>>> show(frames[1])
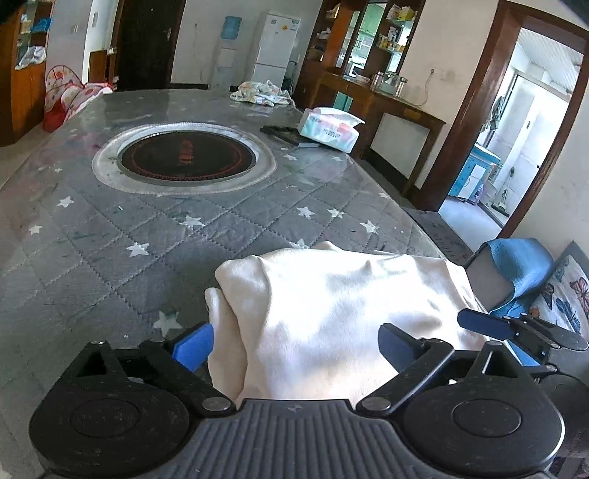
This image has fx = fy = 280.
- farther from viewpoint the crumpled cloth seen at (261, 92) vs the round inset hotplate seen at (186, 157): the crumpled cloth
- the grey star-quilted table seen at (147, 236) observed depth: 9.7 inches
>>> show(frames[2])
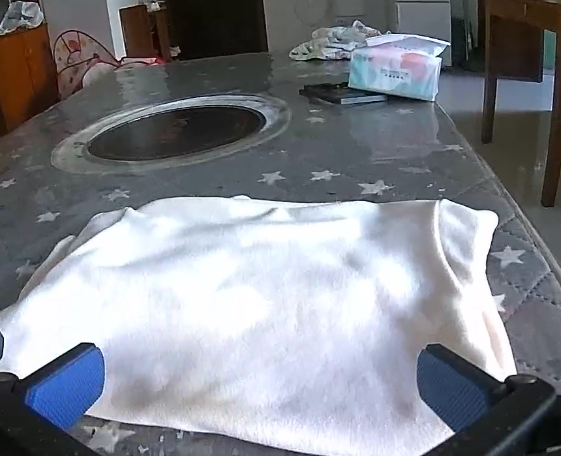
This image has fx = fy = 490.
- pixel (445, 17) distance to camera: 146.2 inches
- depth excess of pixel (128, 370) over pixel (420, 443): 1.9 inches
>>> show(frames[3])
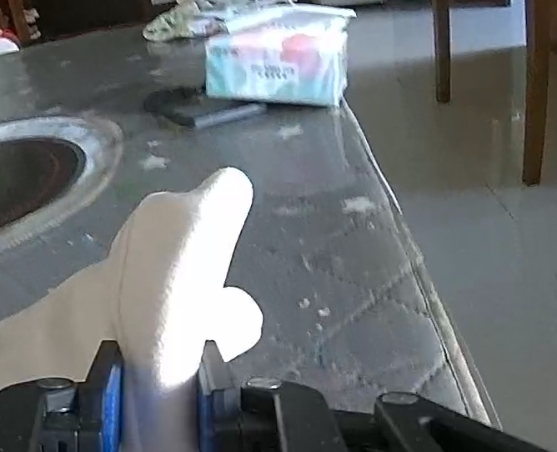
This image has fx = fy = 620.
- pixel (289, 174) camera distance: 17.1 inches
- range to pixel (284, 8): 20.4 inches
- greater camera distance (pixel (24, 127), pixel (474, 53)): pixel (474, 53)
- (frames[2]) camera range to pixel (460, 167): 16.2 inches
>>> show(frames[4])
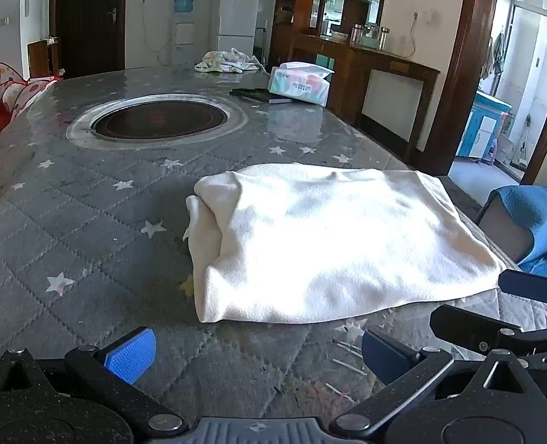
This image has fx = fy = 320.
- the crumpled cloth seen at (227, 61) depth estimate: 36.4 inches
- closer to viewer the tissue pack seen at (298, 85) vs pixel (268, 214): pixel (268, 214)
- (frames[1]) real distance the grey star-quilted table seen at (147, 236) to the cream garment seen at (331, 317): 7.6 inches
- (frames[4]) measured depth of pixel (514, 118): 113.1 inches
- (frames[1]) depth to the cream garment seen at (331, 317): 7.8 inches
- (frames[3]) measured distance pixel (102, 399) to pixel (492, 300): 52.7 inches
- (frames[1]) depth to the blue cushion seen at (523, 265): 29.9 inches
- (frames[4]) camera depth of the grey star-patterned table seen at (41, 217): 10.2 inches
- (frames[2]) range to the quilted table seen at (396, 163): 17.0 inches
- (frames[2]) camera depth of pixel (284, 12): 166.8 inches
